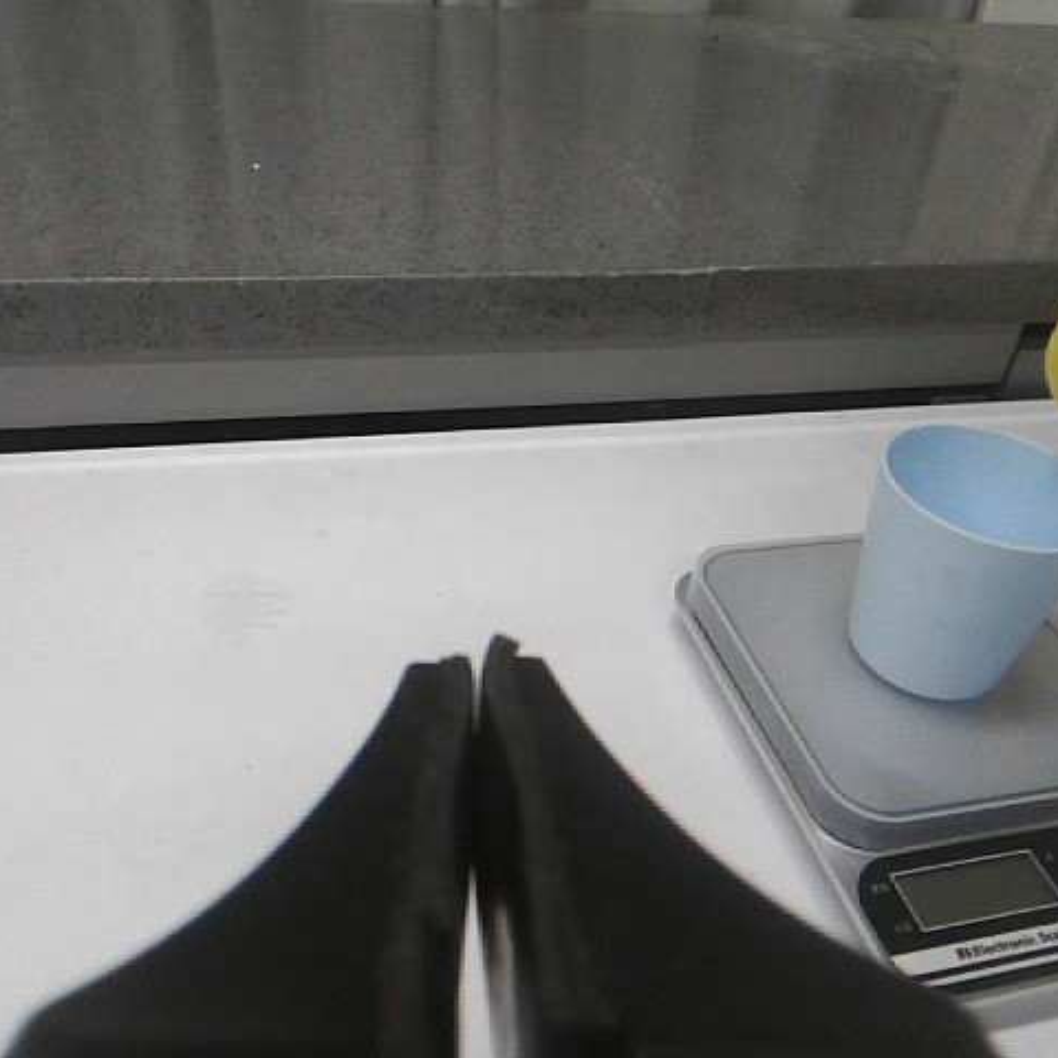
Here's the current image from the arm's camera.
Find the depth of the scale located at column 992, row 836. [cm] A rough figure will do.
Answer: About 38cm.
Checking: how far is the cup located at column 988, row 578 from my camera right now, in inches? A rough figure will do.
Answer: About 14in.
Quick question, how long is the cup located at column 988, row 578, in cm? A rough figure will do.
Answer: About 10cm.
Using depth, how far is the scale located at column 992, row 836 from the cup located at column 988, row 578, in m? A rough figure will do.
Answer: About 0.09m.
